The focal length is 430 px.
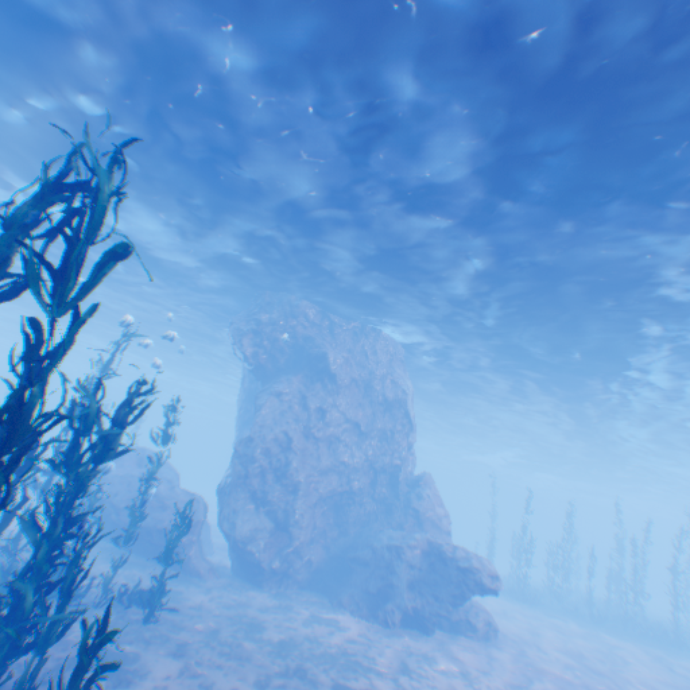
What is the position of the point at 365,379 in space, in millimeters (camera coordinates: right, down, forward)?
(1171, 1740, 22315)

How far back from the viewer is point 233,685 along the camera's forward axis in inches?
363

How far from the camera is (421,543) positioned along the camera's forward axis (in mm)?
17506

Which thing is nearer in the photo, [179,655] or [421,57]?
[421,57]

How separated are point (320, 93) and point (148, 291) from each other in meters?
20.8

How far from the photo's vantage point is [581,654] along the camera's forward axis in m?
17.9

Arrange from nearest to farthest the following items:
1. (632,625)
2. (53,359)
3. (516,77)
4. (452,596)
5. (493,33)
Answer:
(53,359) < (493,33) < (516,77) < (452,596) < (632,625)

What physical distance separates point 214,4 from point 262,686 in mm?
14321

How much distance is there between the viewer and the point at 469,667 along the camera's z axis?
13.2 metres

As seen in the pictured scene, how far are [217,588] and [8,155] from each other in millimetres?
17591

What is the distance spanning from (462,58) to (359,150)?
380 centimetres

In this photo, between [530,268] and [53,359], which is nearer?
[53,359]

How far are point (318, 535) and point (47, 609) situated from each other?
13783 mm

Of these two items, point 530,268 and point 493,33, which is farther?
point 530,268

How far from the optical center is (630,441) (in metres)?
33.0

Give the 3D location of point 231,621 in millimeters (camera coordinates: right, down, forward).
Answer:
(-3180, 7870, 12788)

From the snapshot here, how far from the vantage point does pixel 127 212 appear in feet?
60.9

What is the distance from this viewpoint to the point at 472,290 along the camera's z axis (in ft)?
56.8

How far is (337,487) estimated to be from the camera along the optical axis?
779 inches

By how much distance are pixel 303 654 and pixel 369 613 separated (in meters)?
5.37

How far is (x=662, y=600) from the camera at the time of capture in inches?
2338

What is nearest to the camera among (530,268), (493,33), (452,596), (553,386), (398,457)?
(493,33)

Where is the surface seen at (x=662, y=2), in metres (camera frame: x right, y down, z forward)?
(5.37, -5.79, 6.76)
